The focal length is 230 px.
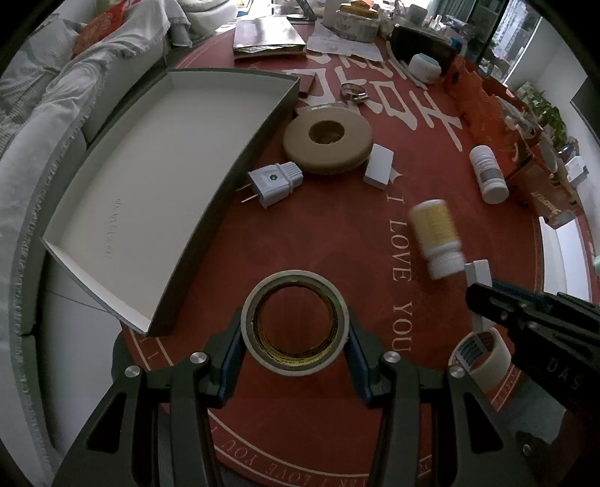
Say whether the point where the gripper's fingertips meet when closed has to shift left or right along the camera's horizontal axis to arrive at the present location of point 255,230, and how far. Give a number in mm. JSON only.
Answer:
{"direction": "left", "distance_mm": 31}

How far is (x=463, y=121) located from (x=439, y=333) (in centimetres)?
35.1

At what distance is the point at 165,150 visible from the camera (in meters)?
0.202

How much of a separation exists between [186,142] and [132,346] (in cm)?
20.6

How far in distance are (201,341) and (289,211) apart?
0.124m

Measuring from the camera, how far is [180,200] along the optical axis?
0.184 m

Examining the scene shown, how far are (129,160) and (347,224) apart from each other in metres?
0.249

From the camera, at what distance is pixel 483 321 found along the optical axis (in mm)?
110

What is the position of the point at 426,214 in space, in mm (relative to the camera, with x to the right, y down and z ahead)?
(105, -33, 159)

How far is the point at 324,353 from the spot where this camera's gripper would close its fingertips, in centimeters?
4.0

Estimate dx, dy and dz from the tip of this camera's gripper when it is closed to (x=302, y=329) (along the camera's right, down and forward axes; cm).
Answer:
(0.6, 1.9, 3.0)

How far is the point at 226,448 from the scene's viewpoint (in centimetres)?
12.8

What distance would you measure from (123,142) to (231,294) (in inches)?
9.79

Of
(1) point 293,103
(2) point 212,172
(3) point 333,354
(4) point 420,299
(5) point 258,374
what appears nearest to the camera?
(3) point 333,354

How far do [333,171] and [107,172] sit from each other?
0.849 feet

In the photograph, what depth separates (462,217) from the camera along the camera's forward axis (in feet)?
0.652

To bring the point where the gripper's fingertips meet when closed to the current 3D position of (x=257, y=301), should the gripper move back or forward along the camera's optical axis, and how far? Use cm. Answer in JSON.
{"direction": "back", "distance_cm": 3.0}

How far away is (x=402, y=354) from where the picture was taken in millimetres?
157

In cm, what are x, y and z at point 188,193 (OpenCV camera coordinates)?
(-9.5, -5.6, 18.6)

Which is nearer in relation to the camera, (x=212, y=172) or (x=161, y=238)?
(x=161, y=238)

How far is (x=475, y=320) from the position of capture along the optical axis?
0.386 feet

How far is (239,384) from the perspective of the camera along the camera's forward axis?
146mm

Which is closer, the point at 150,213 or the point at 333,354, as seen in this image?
the point at 333,354

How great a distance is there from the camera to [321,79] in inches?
10.17

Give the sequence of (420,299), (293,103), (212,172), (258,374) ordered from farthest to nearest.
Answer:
1. (293,103)
2. (212,172)
3. (420,299)
4. (258,374)

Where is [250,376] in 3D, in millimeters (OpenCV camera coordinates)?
(-32, 87, 148)
